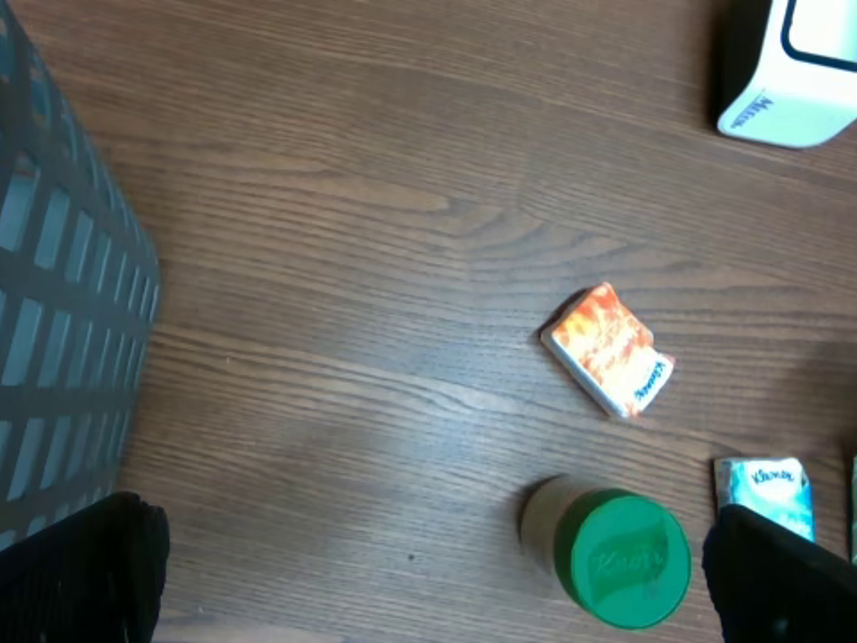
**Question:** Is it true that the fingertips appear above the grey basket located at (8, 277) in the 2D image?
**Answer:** No.

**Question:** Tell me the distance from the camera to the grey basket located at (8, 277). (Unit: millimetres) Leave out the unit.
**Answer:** 158

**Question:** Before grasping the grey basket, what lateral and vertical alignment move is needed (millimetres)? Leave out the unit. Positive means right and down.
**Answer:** [-115, -14]

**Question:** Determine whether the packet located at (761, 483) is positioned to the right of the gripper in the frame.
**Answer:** Yes.

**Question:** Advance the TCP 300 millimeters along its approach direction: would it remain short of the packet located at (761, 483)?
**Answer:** No.

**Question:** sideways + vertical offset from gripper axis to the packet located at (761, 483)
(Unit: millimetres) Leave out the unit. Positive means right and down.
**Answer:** [212, 181]

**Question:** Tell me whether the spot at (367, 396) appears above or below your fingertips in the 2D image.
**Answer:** Above.

